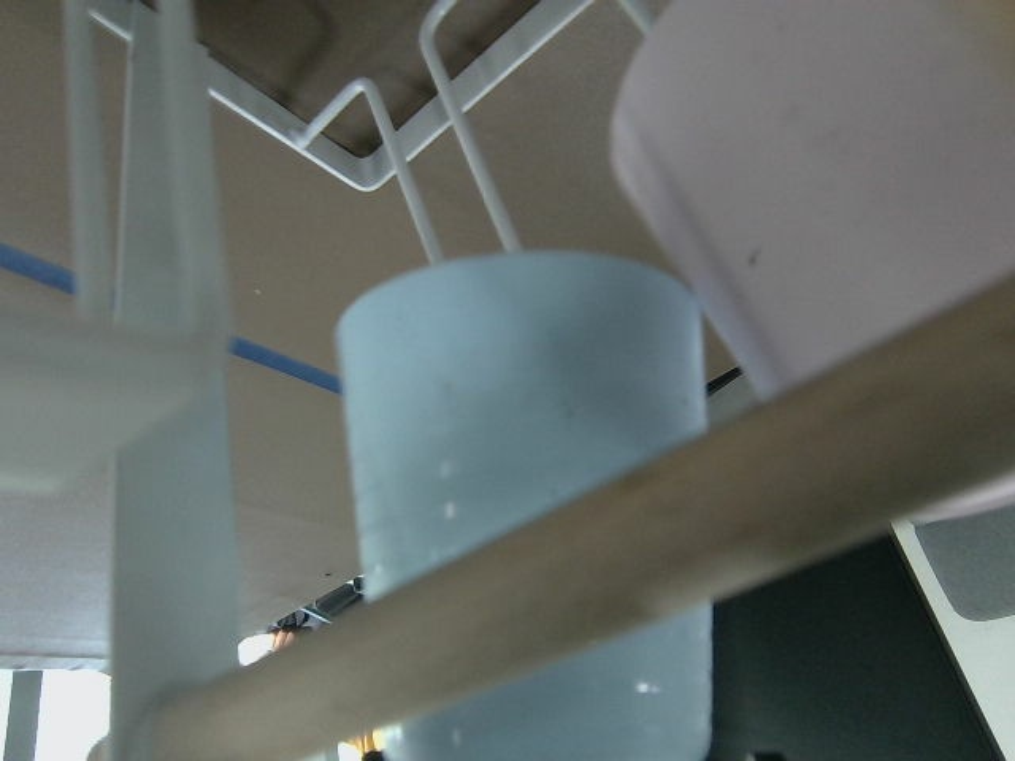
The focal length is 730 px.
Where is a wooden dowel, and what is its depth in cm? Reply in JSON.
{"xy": [900, 428], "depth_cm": 5.3}
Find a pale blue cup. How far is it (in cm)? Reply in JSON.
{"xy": [513, 379], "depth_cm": 9.7}
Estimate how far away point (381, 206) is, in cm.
24.7
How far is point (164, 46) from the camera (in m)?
0.165
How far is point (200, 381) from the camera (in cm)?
6.9
